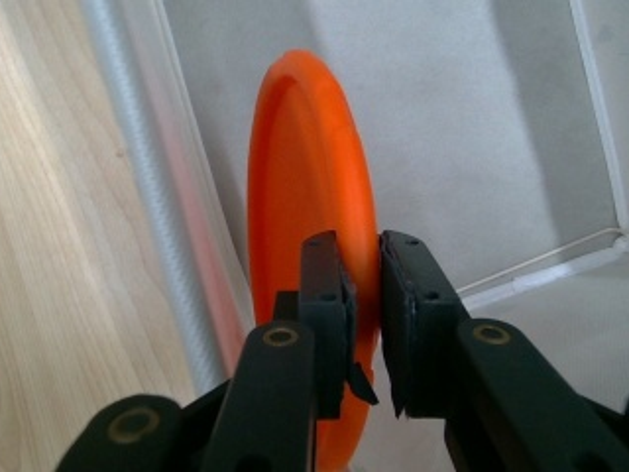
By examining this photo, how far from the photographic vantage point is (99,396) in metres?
0.267

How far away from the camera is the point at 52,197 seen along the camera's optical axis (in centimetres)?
25.6

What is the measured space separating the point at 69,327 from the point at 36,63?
0.157 m

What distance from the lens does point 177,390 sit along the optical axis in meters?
0.273

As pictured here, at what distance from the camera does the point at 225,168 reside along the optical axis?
26.6cm

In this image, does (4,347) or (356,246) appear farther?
(4,347)

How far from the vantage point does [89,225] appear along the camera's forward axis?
0.852 feet

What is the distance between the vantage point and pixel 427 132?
280 mm

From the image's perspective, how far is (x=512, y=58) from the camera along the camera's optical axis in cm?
28.3

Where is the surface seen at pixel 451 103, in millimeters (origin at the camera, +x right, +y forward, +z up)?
(91, 280, 88)

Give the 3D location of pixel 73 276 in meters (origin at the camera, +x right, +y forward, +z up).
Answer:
(-0.146, 0.261, -0.024)

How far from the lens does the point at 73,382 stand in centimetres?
26.5

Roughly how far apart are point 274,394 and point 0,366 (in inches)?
10.97

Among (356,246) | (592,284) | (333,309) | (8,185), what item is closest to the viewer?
(333,309)

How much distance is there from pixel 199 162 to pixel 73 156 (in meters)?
0.073

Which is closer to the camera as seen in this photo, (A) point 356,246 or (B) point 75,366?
(A) point 356,246

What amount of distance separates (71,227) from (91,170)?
0.119 ft

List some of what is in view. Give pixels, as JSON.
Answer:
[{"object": "orange disc", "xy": [311, 227]}]
